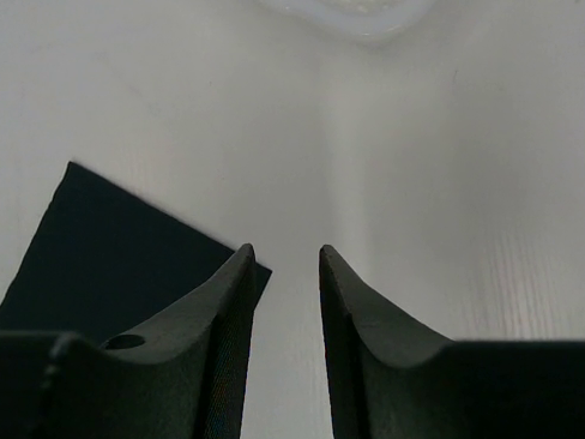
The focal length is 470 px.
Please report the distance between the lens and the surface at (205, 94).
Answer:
About 36.6 centimeters from the camera.
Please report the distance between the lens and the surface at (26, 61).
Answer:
About 41.2 centimeters from the camera.
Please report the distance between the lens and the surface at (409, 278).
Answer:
About 31.7 centimeters from the camera.
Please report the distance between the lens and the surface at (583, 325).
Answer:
About 29.0 centimeters from the camera.
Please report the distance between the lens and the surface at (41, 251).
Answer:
About 38.8 centimeters from the camera.
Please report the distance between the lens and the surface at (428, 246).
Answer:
About 31.5 centimeters from the camera.
